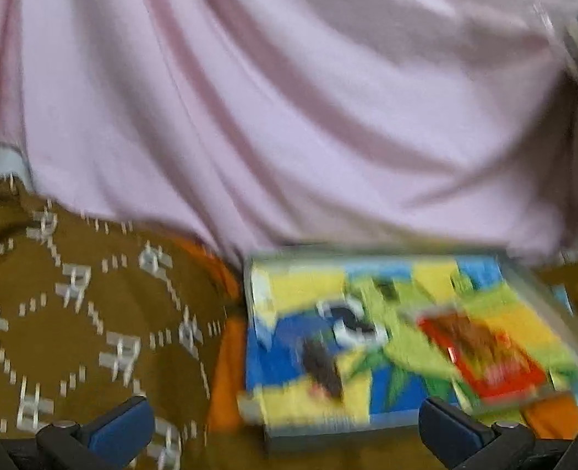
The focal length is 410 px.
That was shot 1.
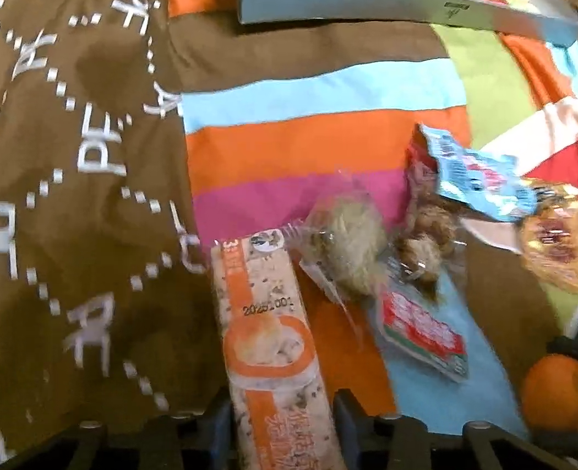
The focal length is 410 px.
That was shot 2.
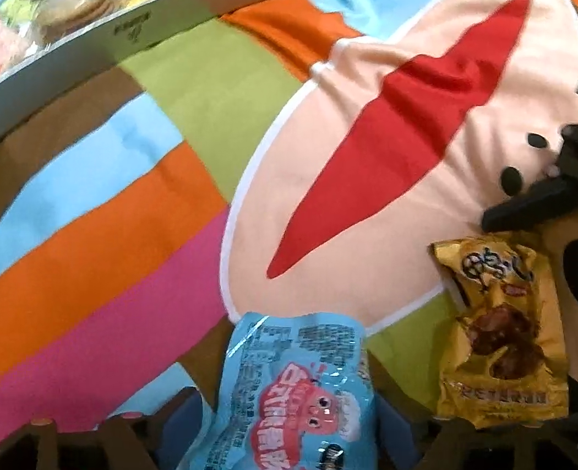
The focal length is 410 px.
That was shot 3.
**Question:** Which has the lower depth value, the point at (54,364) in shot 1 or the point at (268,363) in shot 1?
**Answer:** the point at (54,364) in shot 1

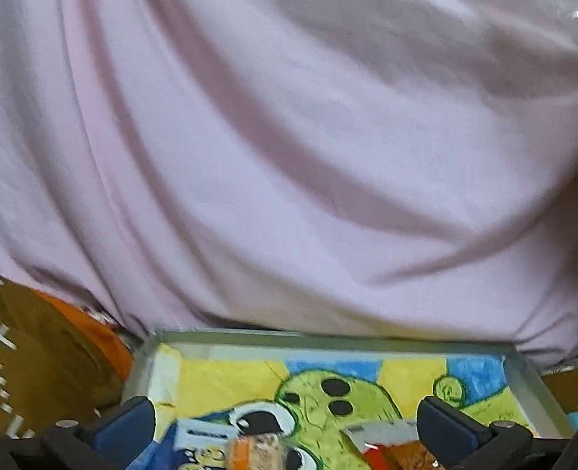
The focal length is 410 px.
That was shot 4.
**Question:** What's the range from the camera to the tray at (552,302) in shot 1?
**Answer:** 41.5 cm

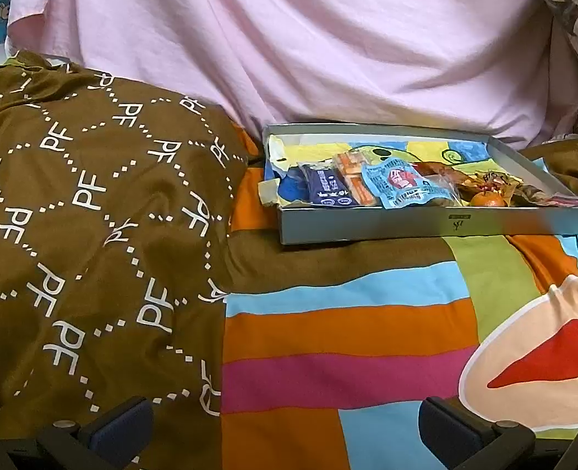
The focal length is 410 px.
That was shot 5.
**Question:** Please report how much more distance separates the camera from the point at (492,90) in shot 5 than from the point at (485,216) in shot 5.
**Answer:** 21.3 cm

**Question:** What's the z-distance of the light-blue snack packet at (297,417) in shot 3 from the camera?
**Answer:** 12.7 cm

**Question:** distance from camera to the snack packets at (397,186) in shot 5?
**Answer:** 36.3 cm

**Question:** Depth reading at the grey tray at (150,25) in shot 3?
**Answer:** 21.6 cm

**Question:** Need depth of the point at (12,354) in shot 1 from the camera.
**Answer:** 23.1 cm

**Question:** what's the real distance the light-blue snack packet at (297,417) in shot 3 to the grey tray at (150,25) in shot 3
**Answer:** 22.5 cm

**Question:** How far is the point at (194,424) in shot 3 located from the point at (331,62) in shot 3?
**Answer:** 21.2 cm

